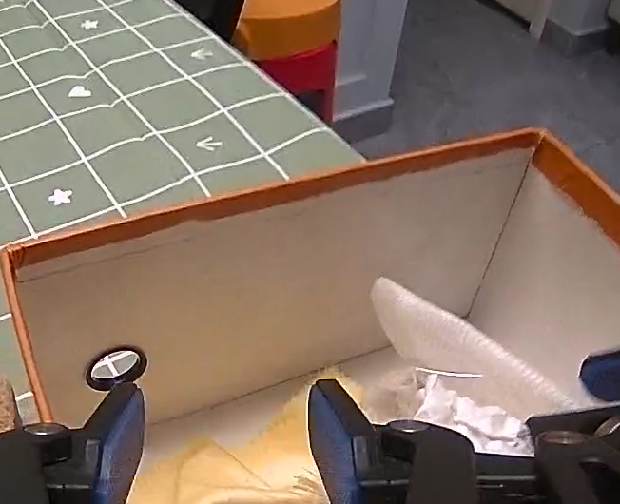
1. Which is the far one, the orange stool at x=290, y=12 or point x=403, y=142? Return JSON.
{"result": "point x=403, y=142"}
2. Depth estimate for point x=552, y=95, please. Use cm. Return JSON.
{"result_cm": 210.6}
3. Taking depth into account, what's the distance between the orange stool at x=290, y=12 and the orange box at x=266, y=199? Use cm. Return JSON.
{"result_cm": 81.8}
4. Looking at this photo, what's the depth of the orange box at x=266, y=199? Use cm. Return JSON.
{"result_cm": 22.9}
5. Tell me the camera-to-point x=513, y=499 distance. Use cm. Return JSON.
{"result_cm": 9.4}
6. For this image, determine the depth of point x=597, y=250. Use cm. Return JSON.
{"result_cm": 27.1}
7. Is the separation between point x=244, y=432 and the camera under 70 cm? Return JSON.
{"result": true}
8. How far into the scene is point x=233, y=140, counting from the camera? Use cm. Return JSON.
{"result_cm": 43.6}
